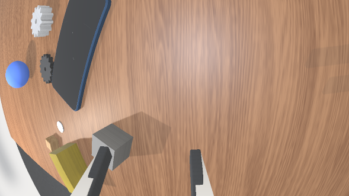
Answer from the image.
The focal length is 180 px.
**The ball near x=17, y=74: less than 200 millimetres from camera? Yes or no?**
no

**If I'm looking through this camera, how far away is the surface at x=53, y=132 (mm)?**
290 millimetres

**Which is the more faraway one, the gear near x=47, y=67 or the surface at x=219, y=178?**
the gear near x=47, y=67

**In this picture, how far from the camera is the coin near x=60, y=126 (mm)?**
264 millimetres

